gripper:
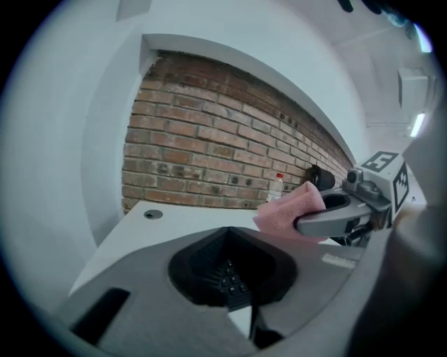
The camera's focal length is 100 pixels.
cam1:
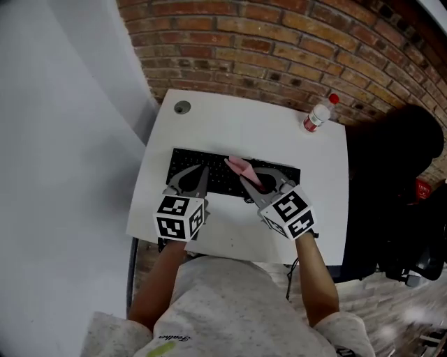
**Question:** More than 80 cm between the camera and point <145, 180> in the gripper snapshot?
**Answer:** no

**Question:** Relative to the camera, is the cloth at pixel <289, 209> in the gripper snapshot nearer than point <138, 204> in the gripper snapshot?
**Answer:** yes

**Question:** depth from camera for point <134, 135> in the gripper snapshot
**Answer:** Maybe 33.0 cm.

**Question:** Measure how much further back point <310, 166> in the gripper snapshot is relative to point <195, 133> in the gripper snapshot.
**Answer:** Around 27.4 cm deeper.

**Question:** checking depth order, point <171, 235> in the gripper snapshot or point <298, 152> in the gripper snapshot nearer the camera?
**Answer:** The closer one is point <171, 235> in the gripper snapshot.

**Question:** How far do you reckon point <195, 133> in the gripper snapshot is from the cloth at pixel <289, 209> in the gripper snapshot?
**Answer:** It comes to 42.2 cm.

